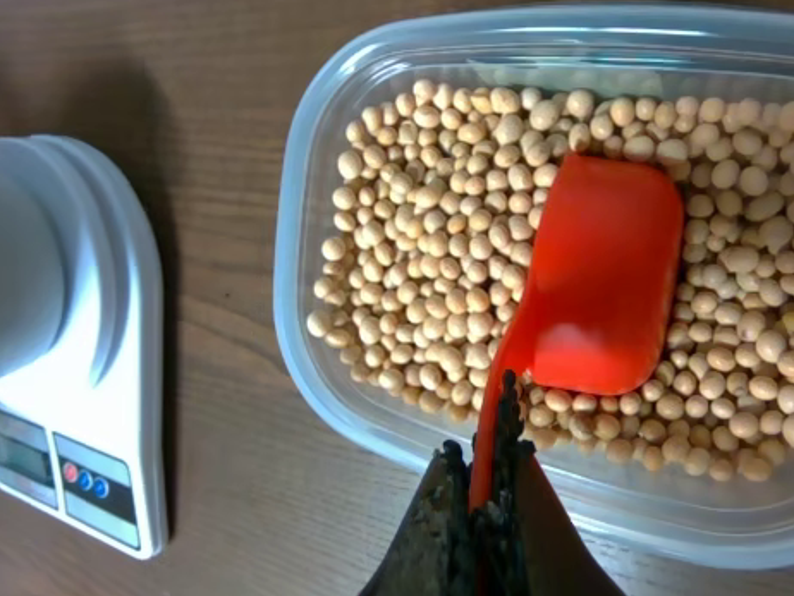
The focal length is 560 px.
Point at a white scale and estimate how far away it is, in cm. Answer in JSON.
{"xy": [71, 411], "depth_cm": 29.9}
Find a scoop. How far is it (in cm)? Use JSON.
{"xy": [583, 337], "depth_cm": 13.0}
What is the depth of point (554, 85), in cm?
14.4
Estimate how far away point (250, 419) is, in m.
0.28
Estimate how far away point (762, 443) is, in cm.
13.6
